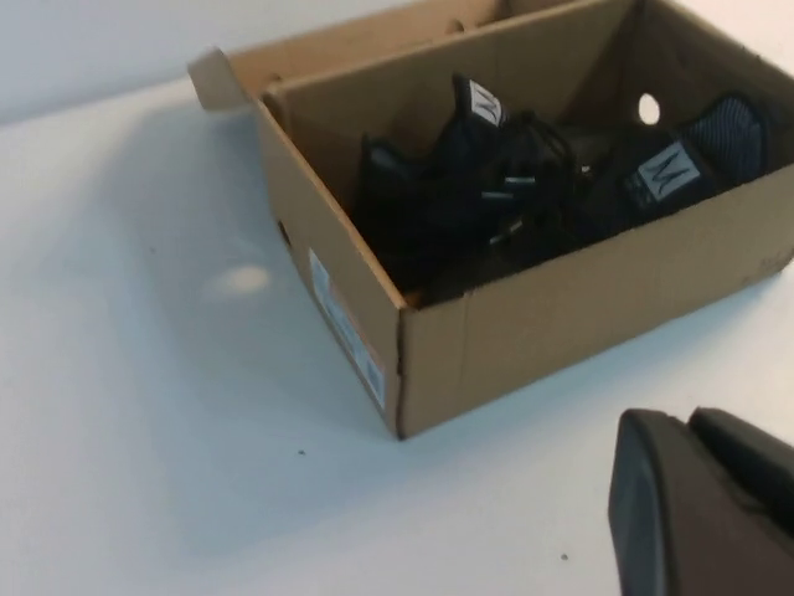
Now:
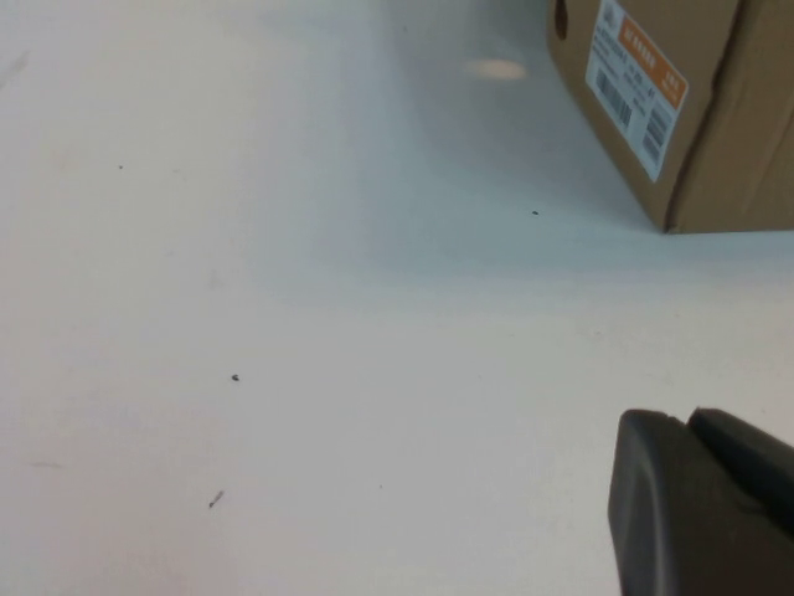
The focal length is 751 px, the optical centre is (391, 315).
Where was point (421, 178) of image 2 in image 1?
[205, 442]
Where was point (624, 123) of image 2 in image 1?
[352, 352]
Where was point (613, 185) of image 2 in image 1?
[358, 397]
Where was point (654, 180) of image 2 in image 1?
[382, 407]
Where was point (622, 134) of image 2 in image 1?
[353, 357]
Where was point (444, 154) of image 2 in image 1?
[219, 405]
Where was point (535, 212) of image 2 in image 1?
[303, 451]
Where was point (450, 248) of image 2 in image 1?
[243, 519]
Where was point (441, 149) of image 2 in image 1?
[215, 400]
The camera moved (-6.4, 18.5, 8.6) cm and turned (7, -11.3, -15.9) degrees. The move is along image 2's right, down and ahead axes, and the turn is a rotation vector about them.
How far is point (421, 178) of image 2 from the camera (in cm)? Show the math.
In image 1: (205, 442)
Lens distortion: small
With the camera's turn undone = (205, 442) rotated by (-7, 11.3, 15.9) degrees = (313, 496)
Disparity in y = 496 - 178 = 318 px
Pixels from centre = 496 - 315 = 181 px
Depth = (focal length × move down - pixels from centre × move ahead) / disparity = (751 × 18.5 - 181 × 8.6) / 318 = (13893.5 - 1556.6) / 318 = 12336.9 / 318 = 38.8 cm
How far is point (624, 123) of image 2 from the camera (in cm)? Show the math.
In image 1: (352, 352)
Lens distortion: small
With the camera's turn undone = (352, 352) rotated by (-7, 11.3, 15.9) degrees = (478, 453)
Disparity in y = 453 - 123 = 330 px
Pixels from centre = 453 - 315 = 138 px
Depth = (focal length × move down - pixels from centre × move ahead) / disparity = (751 × 18.5 - 138 × 8.6) / 330 = (13893.5 - 1186.8) / 330 = 12706.7 / 330 = 38.5 cm
